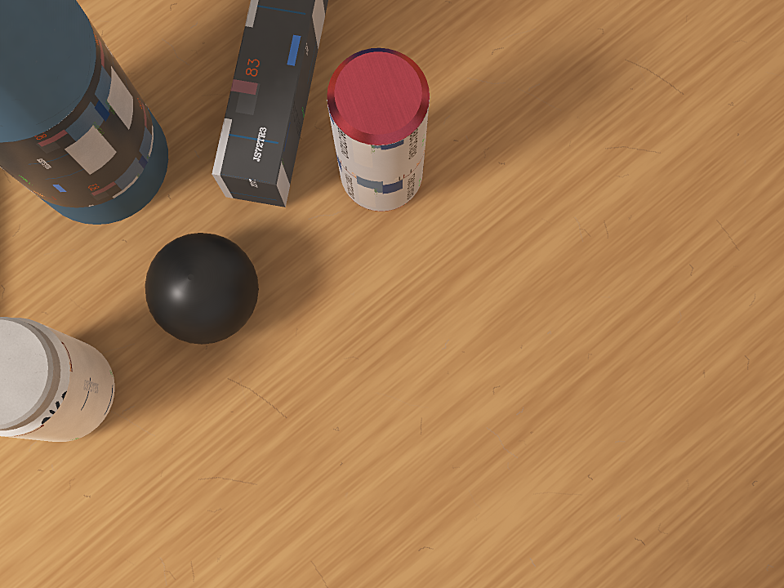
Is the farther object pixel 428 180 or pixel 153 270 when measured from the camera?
pixel 428 180

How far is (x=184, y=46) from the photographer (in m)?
0.64

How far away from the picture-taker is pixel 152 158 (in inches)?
23.32

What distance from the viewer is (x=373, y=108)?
49.2 centimetres

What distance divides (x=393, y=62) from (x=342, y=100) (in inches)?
1.31

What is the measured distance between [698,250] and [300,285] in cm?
25.5

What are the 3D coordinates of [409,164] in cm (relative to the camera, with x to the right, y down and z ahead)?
(1.0, -7.3, 54.3)

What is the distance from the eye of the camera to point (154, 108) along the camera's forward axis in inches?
24.98

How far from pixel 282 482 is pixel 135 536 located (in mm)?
94

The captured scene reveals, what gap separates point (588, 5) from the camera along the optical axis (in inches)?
25.48

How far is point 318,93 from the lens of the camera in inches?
25.04

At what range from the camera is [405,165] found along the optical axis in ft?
1.77

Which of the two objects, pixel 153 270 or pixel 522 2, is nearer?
pixel 153 270

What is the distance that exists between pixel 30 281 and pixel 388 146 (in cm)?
26.4

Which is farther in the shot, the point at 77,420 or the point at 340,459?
the point at 340,459

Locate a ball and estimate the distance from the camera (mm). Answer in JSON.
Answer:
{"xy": [201, 288], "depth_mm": 545}

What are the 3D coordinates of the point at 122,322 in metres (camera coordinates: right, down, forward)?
(-0.170, 0.018, 0.608)

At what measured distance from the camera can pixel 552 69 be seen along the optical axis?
25.14 inches
